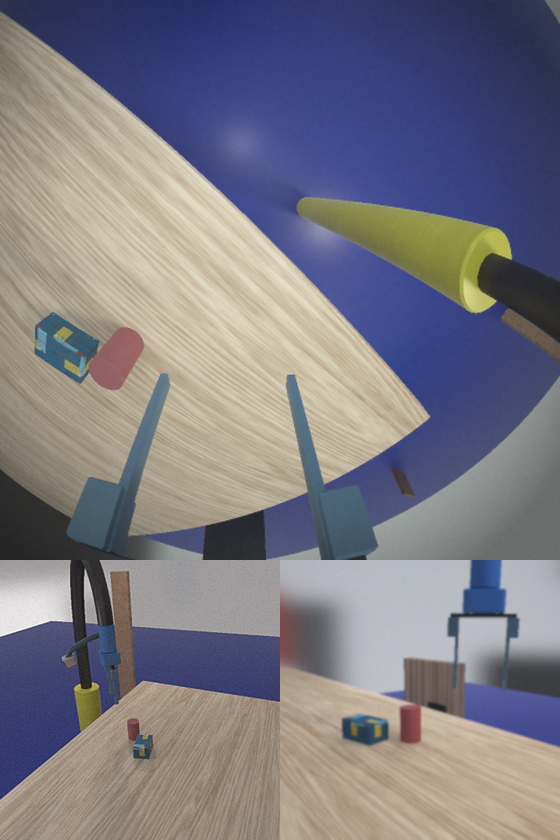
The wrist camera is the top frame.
1. I want to know how far the cylinder at pixel column 117, row 358 is from the camera.
A) 79mm
B) 166mm
B)
2. Tell me if the surface at column 388, row 429 is nearer to the camera than 400mm.
A) No
B) Yes
B)
3. At what distance from the camera does the box at pixel column 64, row 347 appear?
A) 101mm
B) 36mm
C) 170mm
D) 60mm
C)
4. Tell me whether the surface at column 332, row 25 is closer to the camera than the surface at column 219, row 352.
A) Yes
B) No
B)
5. Check whether the distance from the camera to the surface at column 227, row 165 is below 2000mm.
A) No
B) Yes
B)
